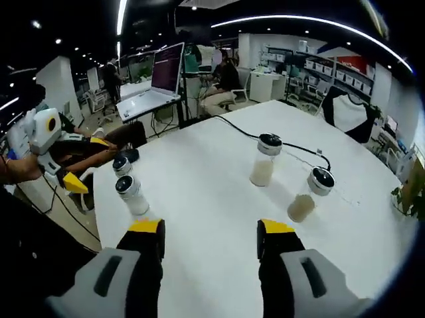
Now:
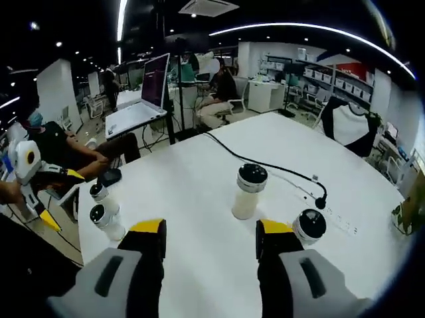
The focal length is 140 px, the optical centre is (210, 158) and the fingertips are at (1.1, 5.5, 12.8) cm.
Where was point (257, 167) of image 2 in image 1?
[273, 135]
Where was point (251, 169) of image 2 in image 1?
[269, 136]
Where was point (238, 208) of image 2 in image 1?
[257, 174]
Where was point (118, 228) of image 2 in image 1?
[142, 201]
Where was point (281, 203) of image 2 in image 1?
[290, 174]
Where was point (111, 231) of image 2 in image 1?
[135, 204]
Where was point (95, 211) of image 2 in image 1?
[122, 182]
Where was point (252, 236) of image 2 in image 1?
[270, 202]
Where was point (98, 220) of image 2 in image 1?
[125, 190]
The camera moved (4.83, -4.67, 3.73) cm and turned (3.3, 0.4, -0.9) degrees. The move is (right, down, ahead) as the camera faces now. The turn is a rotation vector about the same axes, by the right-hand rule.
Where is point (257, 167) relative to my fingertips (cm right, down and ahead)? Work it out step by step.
Match in image 1: (273, 135)
Lens distortion: too large to triangulate
Depth by eye ~ 25.0 cm
Right of the camera ~ 8.7 cm
Down from the camera ~ 1.6 cm
From the fingertips = (right, down, depth) - fingertips = (8.7, 1.6, 25.0) - (1.1, 5.5, 12.8) = (7.6, -3.9, 12.2) cm
Between the fingers? no
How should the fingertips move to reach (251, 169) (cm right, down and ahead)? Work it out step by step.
Match in image 1: (269, 136)
Lens distortion: small
With the camera's turn undone = (269, 136) rotated by (-3.3, -0.4, 0.9) degrees = (268, 145)
Parallax in y = 145 - 169 = -24 px
Pixels from centre = 145 - 158 = -13 px
Depth = (focal length * move down - pixels from centre * move ahead) / parallax = (140 * (-4.67) - (-13) * 3.73) / (-24) = (-653.8 - (-48.49)) / (-24) = -605.31 / (-24) = 25.2 cm
Right of the camera ~ 7.6 cm
Down from the camera ~ 2.0 cm
From the fingertips = (right, down, depth) - fingertips = (7.6, 2.0, 25.2) - (1.1, 5.5, 12.8) = (6.5, -3.5, 12.4) cm
Between the fingers? no
